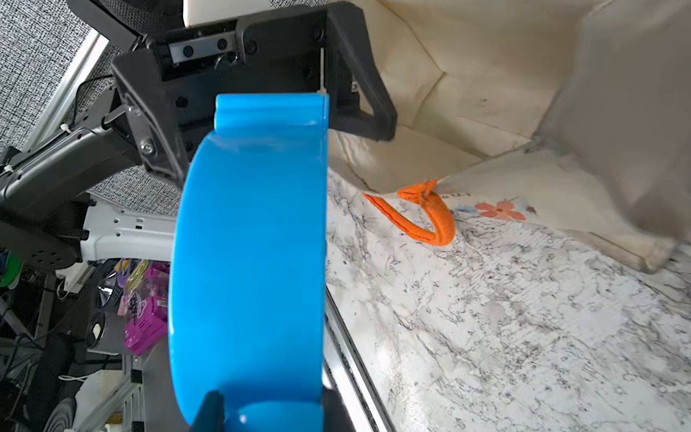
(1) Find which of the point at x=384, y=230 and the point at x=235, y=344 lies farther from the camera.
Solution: point at x=384, y=230
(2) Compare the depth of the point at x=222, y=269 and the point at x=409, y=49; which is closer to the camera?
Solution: point at x=222, y=269
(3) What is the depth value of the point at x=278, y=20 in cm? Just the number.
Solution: 17.9
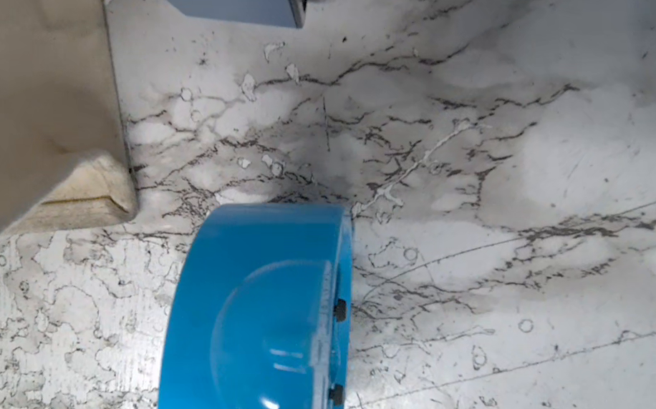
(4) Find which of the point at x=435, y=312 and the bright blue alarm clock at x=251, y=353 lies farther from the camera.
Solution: point at x=435, y=312
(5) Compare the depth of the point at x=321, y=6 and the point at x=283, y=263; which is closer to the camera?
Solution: point at x=283, y=263
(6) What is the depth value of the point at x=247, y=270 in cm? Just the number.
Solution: 10.8
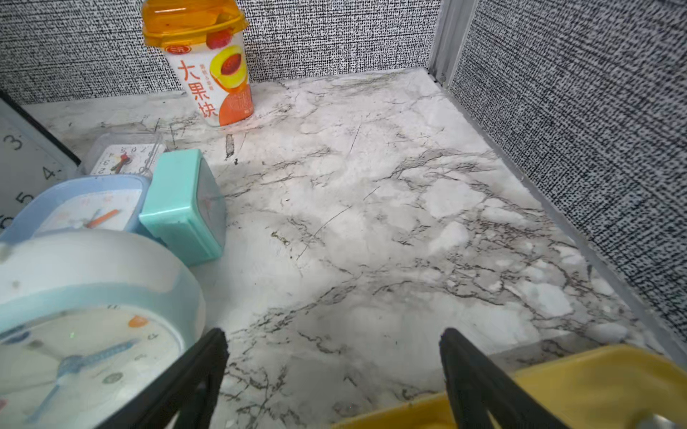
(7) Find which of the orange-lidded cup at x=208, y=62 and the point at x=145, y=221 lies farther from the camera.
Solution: orange-lidded cup at x=208, y=62
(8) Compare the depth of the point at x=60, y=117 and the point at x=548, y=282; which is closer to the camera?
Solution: point at x=548, y=282
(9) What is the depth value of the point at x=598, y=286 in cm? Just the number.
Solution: 17.3
